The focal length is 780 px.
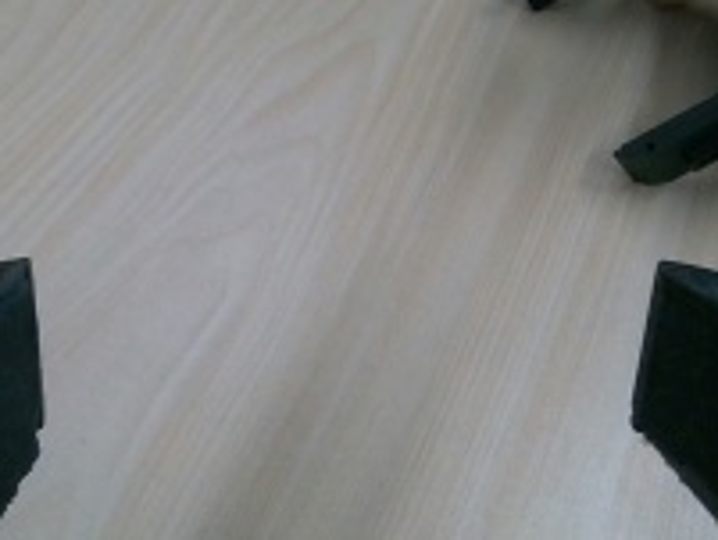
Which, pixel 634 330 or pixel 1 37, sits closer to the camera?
pixel 634 330

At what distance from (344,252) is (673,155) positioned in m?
0.113

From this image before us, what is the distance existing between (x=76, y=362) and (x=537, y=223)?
0.157 meters

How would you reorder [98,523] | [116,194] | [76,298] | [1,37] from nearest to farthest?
[98,523] < [76,298] < [116,194] < [1,37]

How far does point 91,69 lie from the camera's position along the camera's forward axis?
27.8cm

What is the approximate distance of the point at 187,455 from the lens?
20.7cm

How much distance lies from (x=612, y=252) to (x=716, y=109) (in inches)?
2.15

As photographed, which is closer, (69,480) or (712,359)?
(712,359)

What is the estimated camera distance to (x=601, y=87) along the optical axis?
1.029ft

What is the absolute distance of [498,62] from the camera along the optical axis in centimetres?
31.3

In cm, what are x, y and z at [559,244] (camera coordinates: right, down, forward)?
(6.6, -0.9, 26.8)

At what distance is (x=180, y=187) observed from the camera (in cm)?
25.4

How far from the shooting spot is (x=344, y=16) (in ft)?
1.034

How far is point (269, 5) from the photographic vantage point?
1.024ft

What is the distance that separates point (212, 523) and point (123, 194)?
0.363 feet

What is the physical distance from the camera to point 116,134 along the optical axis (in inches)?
10.33

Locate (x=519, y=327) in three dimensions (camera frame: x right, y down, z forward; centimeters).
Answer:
(4.9, 1.8, 24.7)

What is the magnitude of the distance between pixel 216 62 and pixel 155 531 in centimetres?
17.3

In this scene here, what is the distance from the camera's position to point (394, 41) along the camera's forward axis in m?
0.312

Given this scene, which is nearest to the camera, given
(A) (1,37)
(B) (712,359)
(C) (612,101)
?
(B) (712,359)

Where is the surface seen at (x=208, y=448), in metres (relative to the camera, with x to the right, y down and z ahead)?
(-0.041, 0.049, 0.209)

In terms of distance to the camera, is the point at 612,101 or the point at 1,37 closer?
the point at 1,37

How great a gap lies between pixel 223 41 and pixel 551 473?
194 millimetres
